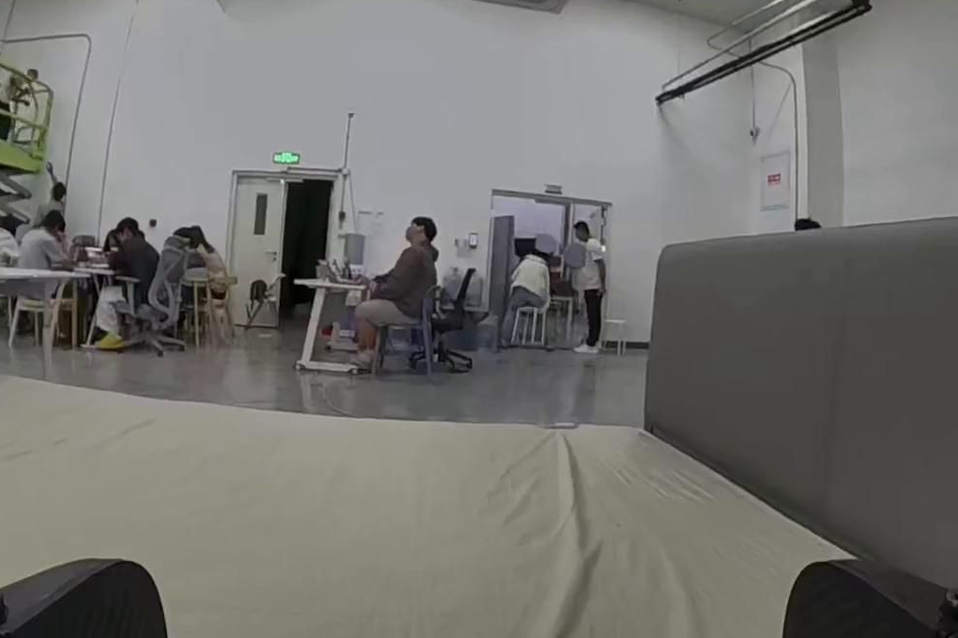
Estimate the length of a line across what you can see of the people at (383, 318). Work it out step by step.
Actual span ≈ 119.9 cm
Edge pixels: (355, 362), (432, 243)
Span in the image = √((432 − 355)² + (362 − 243)²) = 142 px
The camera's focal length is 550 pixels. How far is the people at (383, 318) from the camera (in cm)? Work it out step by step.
Depth = focal length × actual span ÷ span in the image = 550 × 119.9 ÷ 142 = 464.4 cm
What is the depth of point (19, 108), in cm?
569.4
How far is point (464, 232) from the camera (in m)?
7.244
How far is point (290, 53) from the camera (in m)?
6.755
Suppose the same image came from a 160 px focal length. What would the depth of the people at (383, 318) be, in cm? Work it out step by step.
Depth = focal length × actual span ÷ span in the image = 160 × 119.9 ÷ 142 = 135.1 cm
